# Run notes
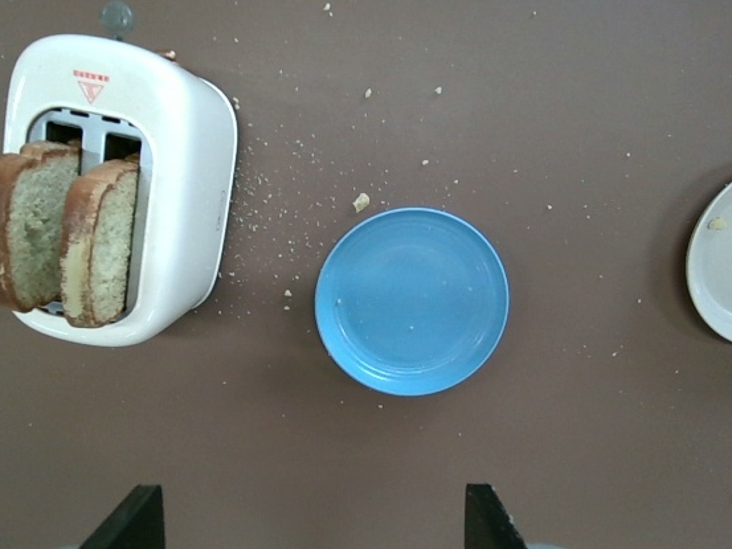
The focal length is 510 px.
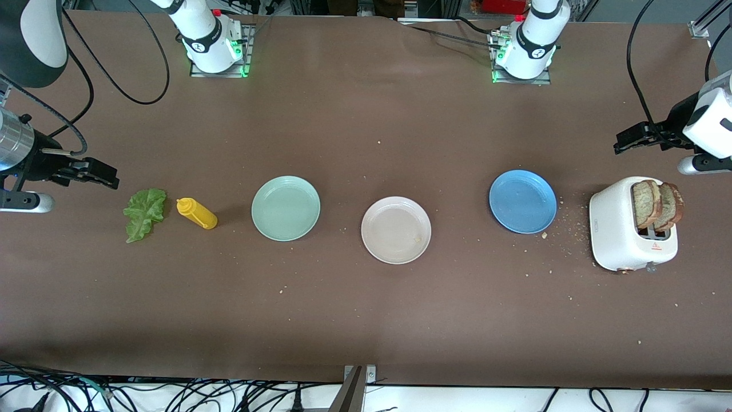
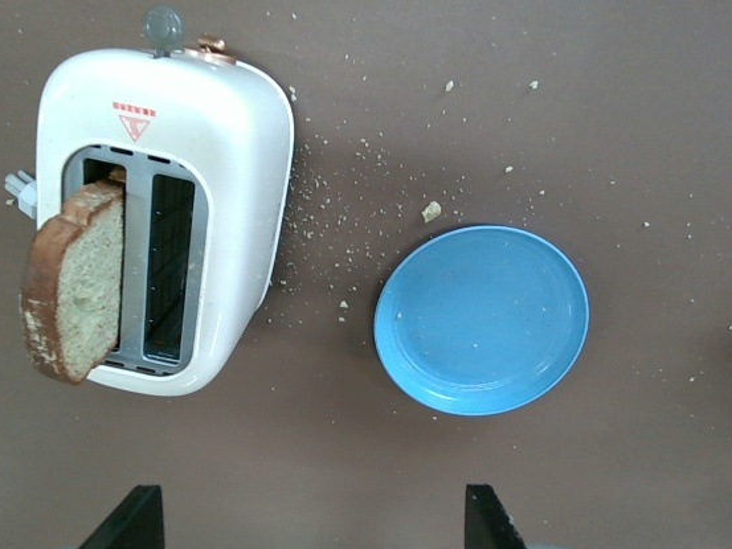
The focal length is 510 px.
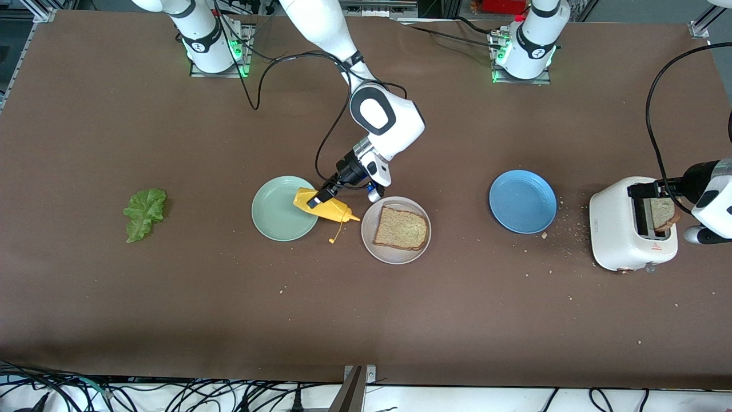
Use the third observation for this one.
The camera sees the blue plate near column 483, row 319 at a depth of 49.6 centimetres.
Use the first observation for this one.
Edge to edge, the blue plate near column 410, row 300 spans 20.0 centimetres.
